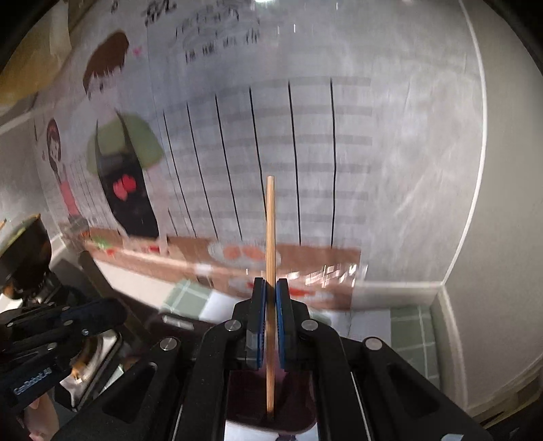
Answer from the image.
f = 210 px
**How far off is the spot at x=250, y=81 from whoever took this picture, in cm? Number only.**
17.2

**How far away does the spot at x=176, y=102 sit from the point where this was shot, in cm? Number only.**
20.1

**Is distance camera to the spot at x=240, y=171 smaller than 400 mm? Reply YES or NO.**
YES

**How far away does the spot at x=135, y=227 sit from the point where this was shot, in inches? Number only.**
14.0

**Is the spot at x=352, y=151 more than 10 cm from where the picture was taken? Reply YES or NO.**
YES

